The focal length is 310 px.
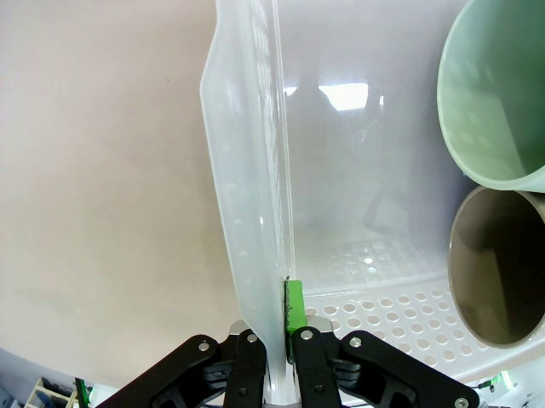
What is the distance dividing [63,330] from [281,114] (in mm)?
290

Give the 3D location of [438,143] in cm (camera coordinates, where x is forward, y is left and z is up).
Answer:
(15.5, -9.4, 3.7)

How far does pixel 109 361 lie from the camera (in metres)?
0.260

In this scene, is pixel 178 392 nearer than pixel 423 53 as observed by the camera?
Yes

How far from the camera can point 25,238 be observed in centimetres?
19.3

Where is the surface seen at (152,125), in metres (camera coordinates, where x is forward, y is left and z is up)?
(0.154, 0.065, 0.045)

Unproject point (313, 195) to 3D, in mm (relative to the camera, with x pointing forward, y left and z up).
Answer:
(171, -23, 7)

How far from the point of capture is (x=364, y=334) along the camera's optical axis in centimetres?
9.5

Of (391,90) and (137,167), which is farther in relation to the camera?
(137,167)

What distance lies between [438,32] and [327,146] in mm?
89

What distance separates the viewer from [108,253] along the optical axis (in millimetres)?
195

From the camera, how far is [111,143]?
15.9 cm

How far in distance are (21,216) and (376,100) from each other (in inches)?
10.22

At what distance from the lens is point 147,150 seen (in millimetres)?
161

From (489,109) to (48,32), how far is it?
0.846 feet

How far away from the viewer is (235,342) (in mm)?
99

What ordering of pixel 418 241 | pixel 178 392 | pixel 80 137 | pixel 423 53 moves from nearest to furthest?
pixel 178 392 → pixel 423 53 → pixel 80 137 → pixel 418 241

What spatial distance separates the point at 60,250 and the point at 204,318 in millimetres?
125

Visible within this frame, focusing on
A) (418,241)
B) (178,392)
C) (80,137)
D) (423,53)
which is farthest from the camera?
(418,241)

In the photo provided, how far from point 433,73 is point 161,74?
0.467 feet

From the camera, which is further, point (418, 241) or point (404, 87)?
point (418, 241)

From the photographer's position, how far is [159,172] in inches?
6.56

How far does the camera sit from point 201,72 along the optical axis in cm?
14.1
